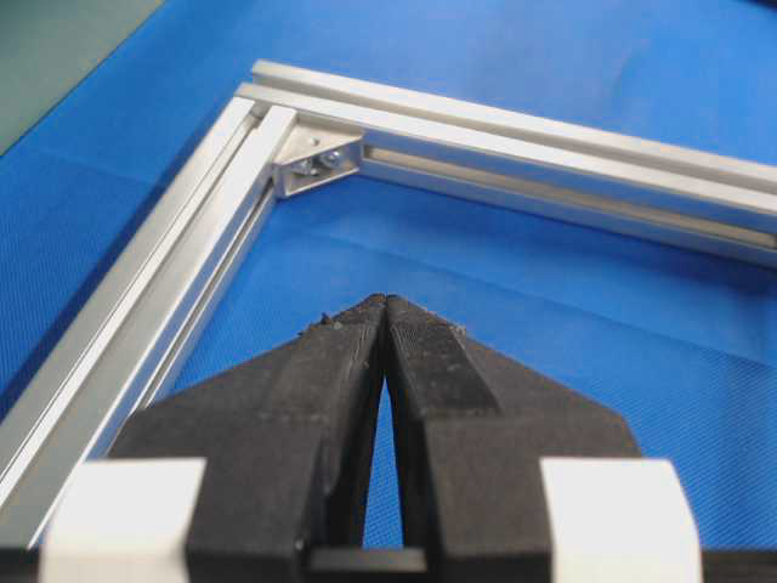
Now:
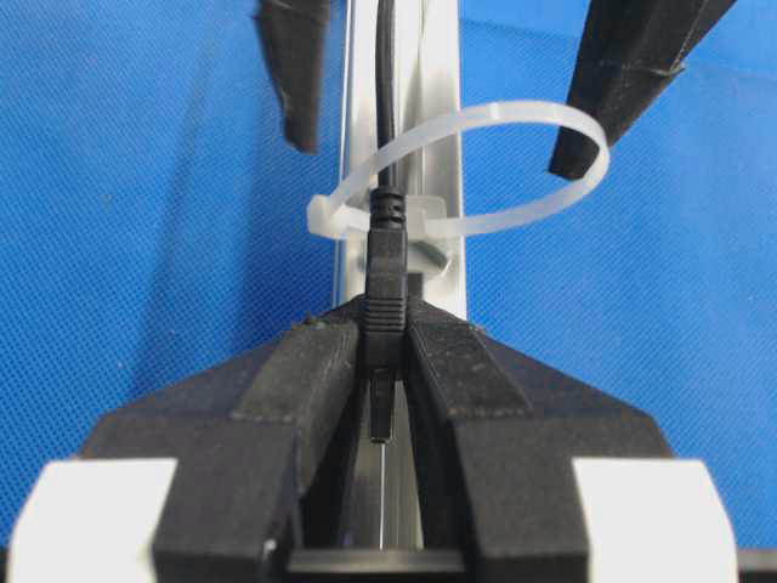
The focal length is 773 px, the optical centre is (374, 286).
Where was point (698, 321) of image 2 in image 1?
out of view
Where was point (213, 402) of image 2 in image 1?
on the gripper
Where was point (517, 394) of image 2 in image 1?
on the gripper
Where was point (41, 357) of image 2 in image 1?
out of view
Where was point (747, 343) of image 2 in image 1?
out of view
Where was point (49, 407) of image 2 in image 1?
out of view
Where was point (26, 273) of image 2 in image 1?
out of view
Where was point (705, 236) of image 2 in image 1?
out of view
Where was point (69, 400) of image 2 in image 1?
out of view
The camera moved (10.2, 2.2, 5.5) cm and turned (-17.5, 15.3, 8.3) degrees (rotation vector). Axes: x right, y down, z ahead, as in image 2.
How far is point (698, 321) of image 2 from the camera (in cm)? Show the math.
Match in image 1: out of view, so can't triangulate
Depth by eye ≈ 21.6 cm
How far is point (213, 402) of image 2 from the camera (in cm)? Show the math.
Match in image 1: it moves with the camera, so can't triangulate
Depth by eye ≈ 7.9 cm
